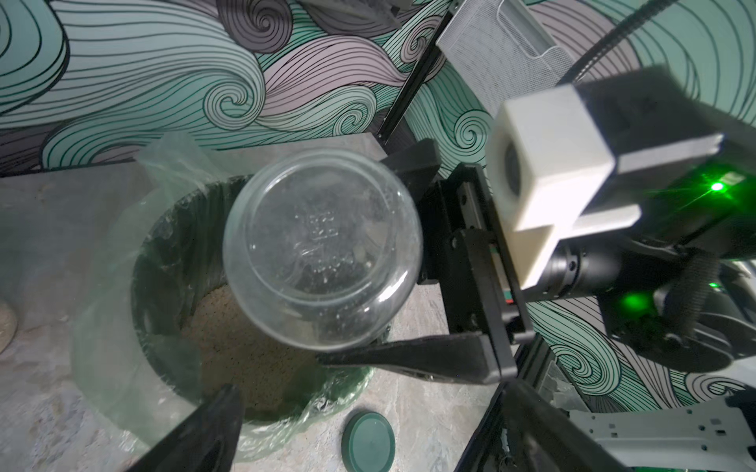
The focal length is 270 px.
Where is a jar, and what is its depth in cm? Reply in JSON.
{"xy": [323, 249], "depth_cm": 10.5}
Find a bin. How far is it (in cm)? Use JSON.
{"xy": [144, 265], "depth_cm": 17.8}
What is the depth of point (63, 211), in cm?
37.1
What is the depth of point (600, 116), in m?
0.070
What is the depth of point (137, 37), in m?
0.352
